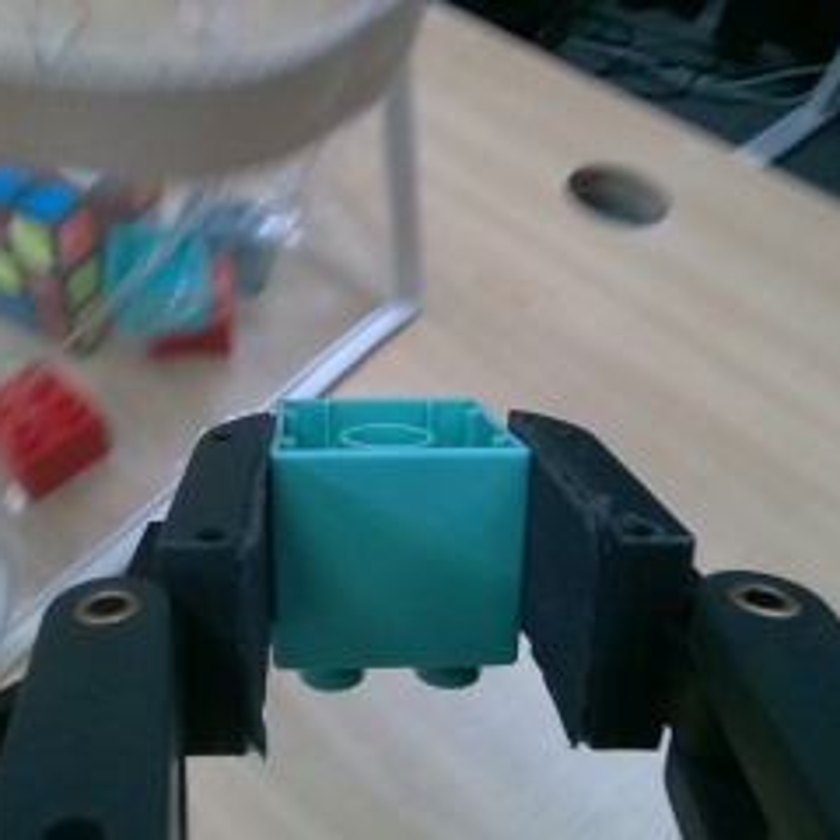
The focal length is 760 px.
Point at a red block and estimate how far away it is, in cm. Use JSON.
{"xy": [36, 425], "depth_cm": 23.2}
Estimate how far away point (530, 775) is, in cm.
20.1
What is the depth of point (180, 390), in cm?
27.1
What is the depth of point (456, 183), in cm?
35.9
